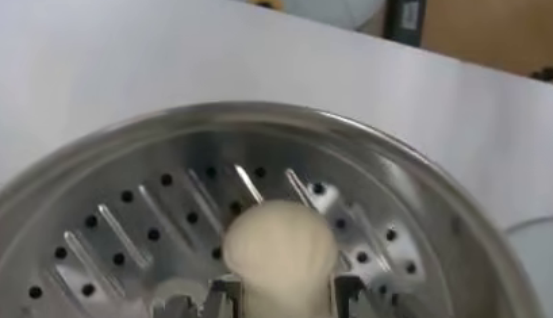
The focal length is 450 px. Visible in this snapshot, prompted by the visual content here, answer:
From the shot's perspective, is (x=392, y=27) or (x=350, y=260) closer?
(x=350, y=260)

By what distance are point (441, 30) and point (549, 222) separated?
0.93m

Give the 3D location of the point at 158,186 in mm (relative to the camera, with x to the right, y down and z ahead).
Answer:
(-65, 15, 245)

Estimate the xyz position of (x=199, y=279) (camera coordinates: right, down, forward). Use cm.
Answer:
(-4.4, 6.8, 24.9)

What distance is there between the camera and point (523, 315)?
21.3 centimetres

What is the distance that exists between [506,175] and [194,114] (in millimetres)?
386

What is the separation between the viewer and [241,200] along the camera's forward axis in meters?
0.25

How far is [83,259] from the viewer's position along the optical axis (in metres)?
0.24

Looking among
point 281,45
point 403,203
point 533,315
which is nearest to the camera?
point 533,315

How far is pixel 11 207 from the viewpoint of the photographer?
0.17 m

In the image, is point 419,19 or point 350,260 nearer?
point 350,260

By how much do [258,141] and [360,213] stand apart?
75 mm

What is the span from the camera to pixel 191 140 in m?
0.25

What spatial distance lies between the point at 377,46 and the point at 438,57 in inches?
2.51

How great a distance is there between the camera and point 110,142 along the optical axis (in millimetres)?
173

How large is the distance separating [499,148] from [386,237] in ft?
0.82

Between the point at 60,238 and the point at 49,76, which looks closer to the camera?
the point at 60,238

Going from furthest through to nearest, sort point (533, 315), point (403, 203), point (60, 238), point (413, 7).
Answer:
point (413, 7) > point (403, 203) > point (60, 238) > point (533, 315)

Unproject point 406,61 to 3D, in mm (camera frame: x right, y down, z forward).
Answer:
(124, -93, 436)

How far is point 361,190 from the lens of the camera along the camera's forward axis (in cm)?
26.6

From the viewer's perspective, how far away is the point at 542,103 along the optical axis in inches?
18.35

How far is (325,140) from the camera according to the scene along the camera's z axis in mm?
256

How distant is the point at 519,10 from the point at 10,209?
58.22 inches
